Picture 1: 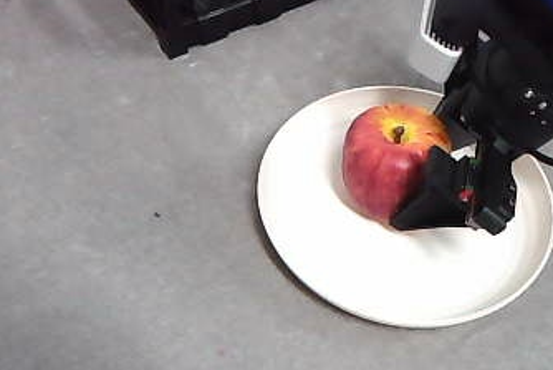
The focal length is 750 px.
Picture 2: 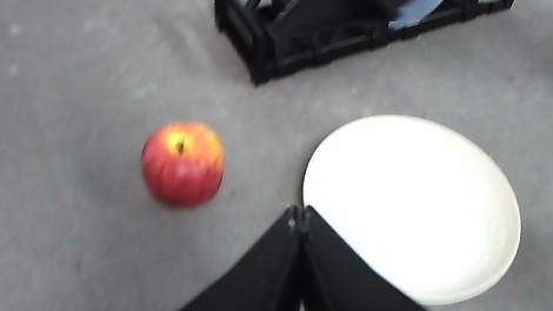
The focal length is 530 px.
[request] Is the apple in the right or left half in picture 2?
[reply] left
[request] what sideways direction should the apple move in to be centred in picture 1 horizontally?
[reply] left
